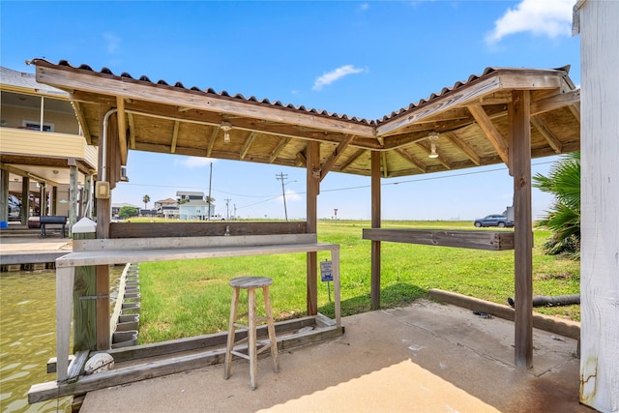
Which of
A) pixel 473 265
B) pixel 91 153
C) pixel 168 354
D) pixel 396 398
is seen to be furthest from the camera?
pixel 91 153

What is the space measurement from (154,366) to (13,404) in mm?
1208

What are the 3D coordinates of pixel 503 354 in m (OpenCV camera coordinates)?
(2.01, 1.54, 2.89)

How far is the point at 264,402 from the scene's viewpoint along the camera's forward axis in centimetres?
209

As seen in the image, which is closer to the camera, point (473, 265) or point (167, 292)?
point (167, 292)

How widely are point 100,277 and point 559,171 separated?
276 inches

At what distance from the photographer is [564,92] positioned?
2623 millimetres

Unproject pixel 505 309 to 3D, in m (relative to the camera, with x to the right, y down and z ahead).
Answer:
(2.83, 1.48, 4.02)

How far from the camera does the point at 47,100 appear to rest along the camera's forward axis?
10289 mm

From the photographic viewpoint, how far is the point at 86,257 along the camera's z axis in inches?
85.8

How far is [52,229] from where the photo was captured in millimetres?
12211

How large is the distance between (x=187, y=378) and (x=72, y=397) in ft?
3.82

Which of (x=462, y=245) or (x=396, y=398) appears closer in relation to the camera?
(x=396, y=398)

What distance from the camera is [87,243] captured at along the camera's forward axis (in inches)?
105

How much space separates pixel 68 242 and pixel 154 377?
986 cm

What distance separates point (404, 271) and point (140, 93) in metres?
7.16

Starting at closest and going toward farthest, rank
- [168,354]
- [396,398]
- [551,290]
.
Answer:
[396,398] → [168,354] → [551,290]

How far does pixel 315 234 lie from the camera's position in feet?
12.7

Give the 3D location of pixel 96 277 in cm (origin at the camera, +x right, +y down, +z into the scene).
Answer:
(-207, 69, 270)

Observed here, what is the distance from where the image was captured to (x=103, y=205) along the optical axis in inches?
107

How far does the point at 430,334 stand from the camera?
345 centimetres

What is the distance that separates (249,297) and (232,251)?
20.8 inches

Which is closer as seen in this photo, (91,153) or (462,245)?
(462,245)
